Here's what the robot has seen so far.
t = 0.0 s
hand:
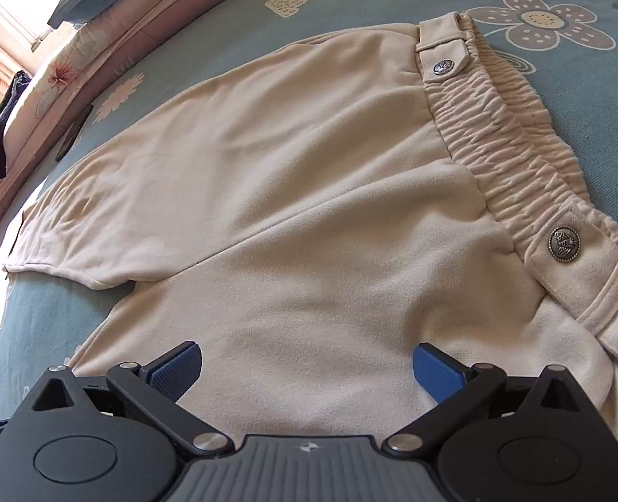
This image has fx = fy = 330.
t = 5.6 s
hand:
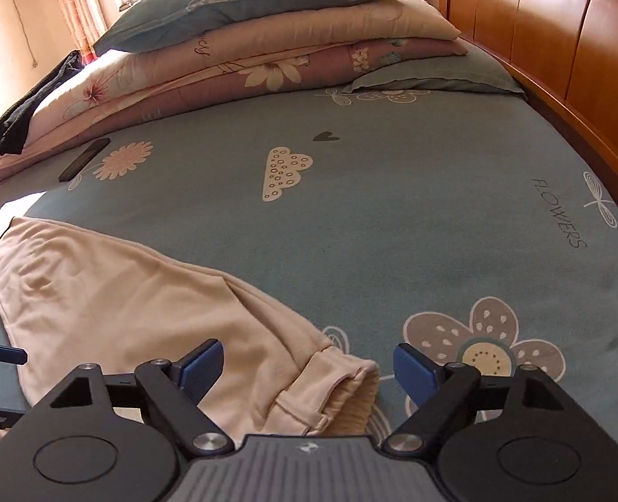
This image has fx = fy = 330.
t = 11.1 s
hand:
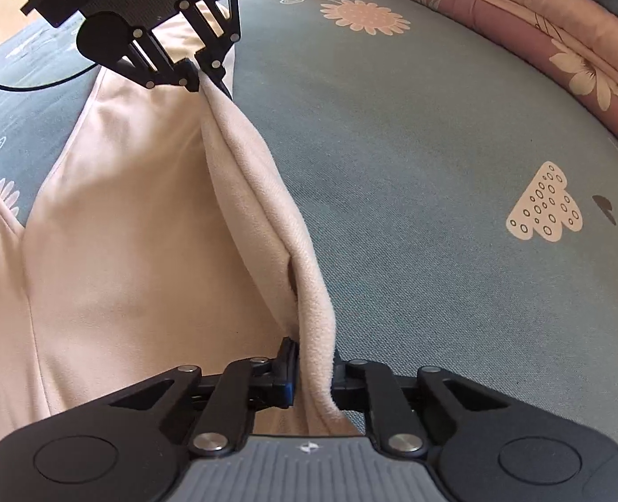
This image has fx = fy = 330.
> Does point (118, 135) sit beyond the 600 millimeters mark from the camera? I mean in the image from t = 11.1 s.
no
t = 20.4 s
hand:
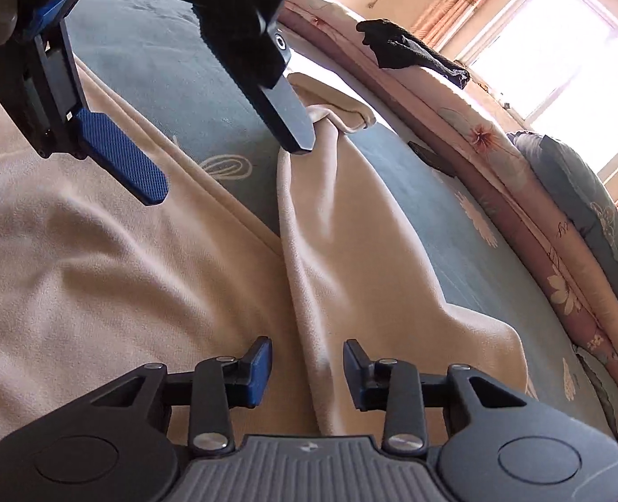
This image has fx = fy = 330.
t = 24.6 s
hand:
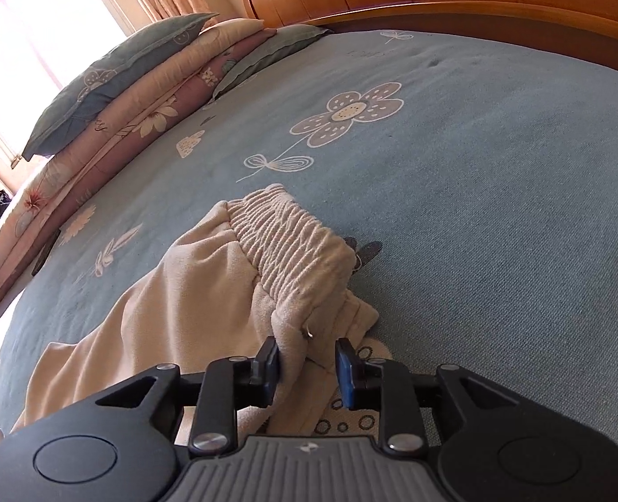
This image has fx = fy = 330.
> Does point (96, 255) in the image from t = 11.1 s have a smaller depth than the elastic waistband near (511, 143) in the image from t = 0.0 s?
no
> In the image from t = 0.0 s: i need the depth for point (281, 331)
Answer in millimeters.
170 millimeters
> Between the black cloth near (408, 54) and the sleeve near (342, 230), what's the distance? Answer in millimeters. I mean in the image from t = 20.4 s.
808 millimeters
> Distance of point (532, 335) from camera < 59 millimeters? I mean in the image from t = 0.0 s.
no
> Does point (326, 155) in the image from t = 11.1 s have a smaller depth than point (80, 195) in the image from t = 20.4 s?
no
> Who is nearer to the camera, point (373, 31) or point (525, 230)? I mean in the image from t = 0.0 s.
point (525, 230)
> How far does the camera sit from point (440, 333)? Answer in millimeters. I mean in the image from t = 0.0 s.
133 millimeters
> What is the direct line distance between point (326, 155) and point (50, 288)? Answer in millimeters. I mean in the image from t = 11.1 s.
229 millimeters
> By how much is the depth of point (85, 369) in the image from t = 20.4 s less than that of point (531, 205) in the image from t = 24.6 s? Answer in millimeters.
77 millimeters
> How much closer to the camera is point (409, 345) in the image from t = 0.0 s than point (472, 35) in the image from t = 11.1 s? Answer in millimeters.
302 millimeters
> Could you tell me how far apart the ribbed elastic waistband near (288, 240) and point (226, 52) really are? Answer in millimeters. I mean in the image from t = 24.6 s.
942 millimeters
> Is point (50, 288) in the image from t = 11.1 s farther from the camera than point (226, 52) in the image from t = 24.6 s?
no
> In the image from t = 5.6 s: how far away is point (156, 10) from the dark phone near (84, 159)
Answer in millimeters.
391 millimeters
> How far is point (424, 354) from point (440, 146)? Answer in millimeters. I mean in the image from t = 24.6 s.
189 millimeters
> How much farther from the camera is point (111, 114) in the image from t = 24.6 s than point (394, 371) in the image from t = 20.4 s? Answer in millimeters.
696 millimeters
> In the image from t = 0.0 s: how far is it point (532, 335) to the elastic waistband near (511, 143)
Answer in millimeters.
99 millimeters
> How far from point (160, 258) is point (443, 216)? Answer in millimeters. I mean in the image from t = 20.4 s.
461 millimeters
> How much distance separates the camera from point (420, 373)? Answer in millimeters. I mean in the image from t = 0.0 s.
125 millimeters
